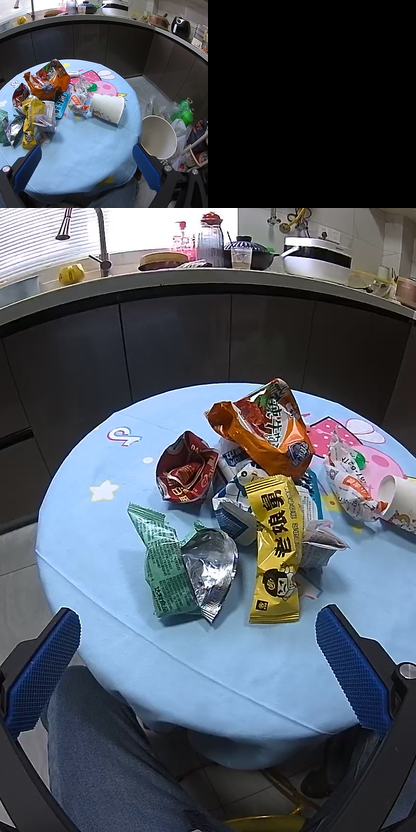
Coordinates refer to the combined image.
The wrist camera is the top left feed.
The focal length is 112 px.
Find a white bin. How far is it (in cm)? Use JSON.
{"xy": [158, 136], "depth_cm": 45.8}
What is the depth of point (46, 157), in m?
0.22
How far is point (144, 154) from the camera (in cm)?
8.5
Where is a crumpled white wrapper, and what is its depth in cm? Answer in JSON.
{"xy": [78, 99], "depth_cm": 28.4}
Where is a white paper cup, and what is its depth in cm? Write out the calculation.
Pixel: (106, 108)
Endpoints: (91, 101), (122, 111)
Apparent span = sqrt((122 - 91)^2 + (111 - 101)^2) = 33 px
Real span ≈ 7.9 cm
Distance = focal length * real span / apparent span = 112 * 7.9 / 33 = 26.8 cm
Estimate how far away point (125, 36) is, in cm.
90.8
